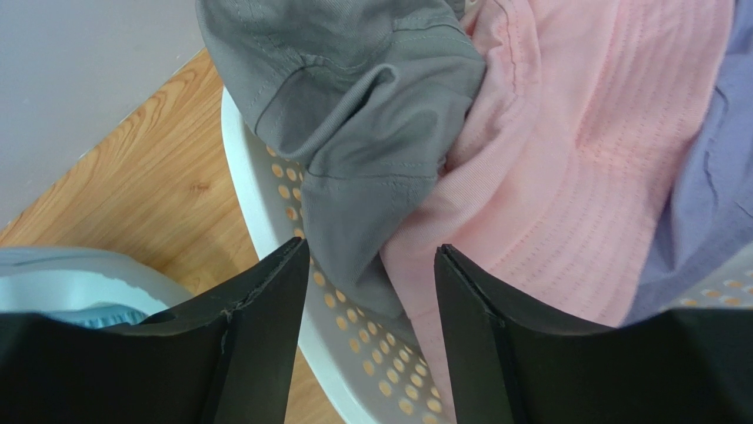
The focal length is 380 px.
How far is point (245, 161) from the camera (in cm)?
17.2
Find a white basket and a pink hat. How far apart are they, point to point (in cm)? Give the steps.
White basket: pixel (369, 370), depth ≈ 16.4 cm
Pink hat: pixel (545, 202), depth ≈ 16.4 cm
Gap across the image ≈ 10.5 cm
Depth gap = 16.4 − 16.4 = 0.0 cm
Total distance = √(gap across the image² + depth gap²) = √(10.5² + 0.0²) = 10.5 cm
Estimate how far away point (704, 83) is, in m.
0.16
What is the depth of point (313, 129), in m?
0.17
